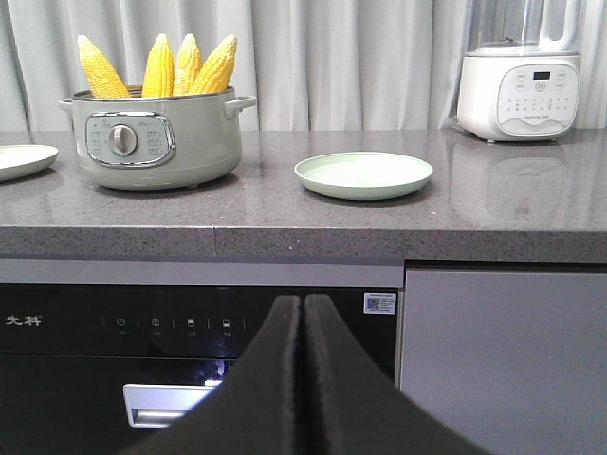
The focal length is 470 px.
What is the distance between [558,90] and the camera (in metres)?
0.87

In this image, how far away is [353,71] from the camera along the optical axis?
1.08 m

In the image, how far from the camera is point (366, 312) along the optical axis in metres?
0.60

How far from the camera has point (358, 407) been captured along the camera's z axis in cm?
7.1

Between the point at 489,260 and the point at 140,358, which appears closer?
the point at 489,260

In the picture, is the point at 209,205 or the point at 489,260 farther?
the point at 209,205

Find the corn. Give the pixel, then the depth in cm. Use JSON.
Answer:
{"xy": [158, 67], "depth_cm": 78.1}

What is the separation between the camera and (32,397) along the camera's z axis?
2.243 ft

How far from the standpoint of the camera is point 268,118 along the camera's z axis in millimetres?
1157

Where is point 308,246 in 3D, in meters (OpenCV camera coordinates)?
(0.008, 0.040, 0.552)

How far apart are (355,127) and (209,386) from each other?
27.59 inches

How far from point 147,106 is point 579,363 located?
0.64 meters

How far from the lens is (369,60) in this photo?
1.09 meters

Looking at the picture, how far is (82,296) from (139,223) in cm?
13.9

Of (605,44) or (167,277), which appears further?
(605,44)

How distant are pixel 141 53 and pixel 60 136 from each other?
11.00 inches

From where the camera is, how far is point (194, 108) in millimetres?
642

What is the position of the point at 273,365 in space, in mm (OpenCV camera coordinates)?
(-5, 27, 83)
